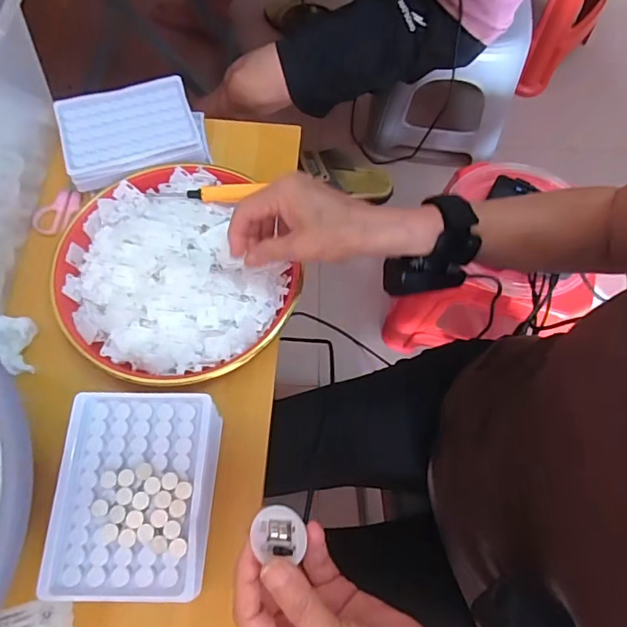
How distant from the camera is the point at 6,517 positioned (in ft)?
0.945

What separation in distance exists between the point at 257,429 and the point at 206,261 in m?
0.159

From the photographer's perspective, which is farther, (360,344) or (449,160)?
(449,160)

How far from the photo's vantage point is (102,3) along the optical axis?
878 millimetres

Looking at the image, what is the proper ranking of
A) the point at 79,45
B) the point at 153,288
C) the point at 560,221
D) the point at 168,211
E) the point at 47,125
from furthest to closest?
the point at 79,45, the point at 47,125, the point at 168,211, the point at 153,288, the point at 560,221

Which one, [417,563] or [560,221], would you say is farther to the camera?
[417,563]

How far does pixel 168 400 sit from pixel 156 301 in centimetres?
9.7

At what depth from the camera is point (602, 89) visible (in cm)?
184.6

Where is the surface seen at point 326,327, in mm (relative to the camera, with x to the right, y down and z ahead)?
(26, 28, 961)

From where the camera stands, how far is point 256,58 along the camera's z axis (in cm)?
77.3

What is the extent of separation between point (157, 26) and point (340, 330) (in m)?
0.948

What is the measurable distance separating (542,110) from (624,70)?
29.4 cm

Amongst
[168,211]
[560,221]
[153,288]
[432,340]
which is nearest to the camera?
[560,221]

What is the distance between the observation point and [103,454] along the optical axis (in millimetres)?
334

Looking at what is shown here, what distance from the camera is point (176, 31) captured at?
49.31 inches

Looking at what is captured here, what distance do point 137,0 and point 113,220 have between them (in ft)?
3.383

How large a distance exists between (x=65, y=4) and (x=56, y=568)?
3.174 ft

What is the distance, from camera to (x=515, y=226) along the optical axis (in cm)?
37.2

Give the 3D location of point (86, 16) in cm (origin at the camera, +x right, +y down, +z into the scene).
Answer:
(-42.7, -55.8, 90.6)

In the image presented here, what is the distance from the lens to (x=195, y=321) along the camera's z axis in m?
0.408

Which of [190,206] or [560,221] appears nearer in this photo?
[560,221]

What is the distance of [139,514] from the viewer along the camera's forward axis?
1.030 feet

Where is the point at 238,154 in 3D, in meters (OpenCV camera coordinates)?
(-0.088, -0.187, 0.567)
